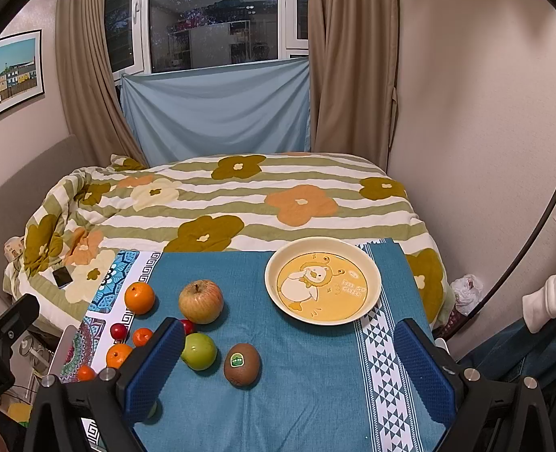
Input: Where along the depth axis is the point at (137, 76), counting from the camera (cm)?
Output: About 126.5 cm
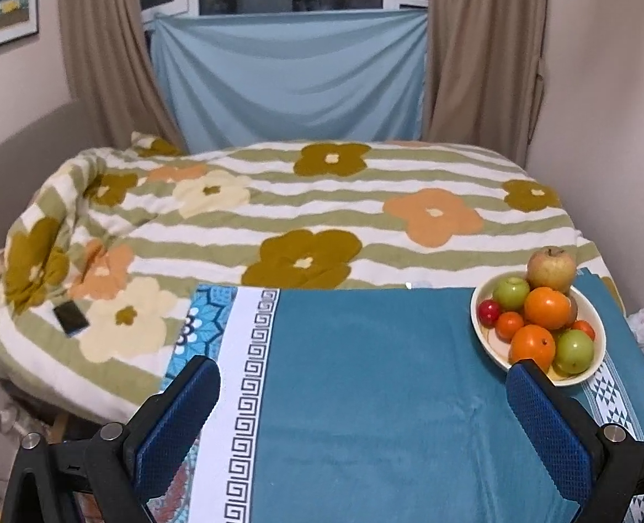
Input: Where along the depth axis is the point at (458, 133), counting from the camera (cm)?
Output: About 141.3 cm
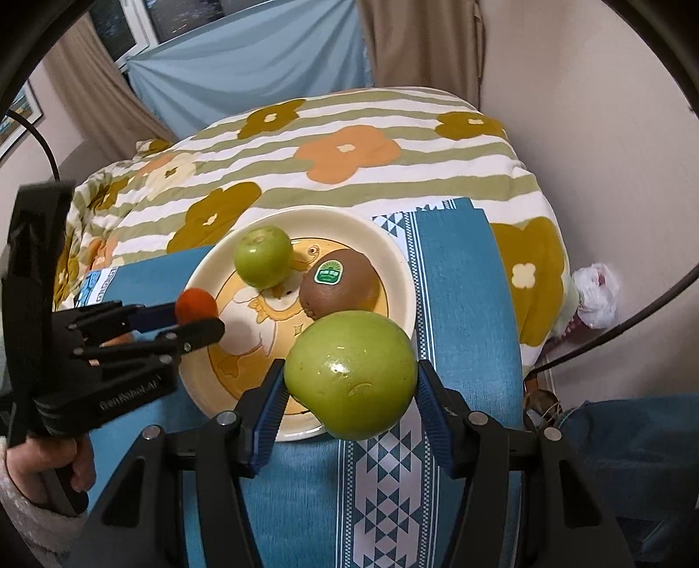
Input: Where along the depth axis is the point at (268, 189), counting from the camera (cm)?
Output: About 61.8 cm
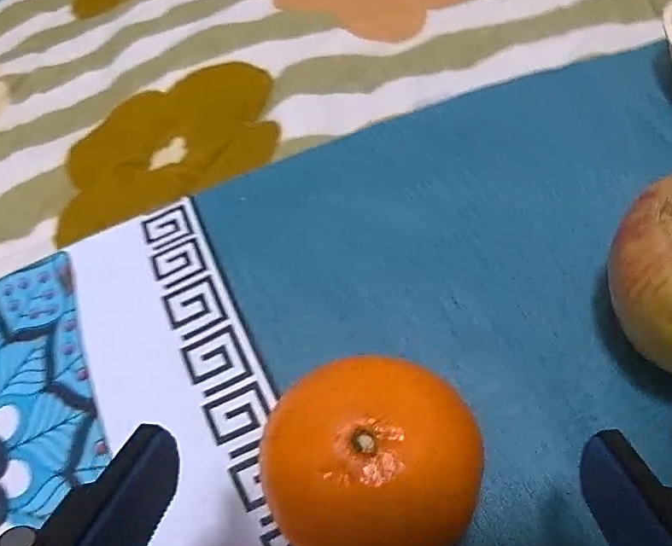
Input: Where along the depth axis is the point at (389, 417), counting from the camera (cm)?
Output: About 12.1 cm
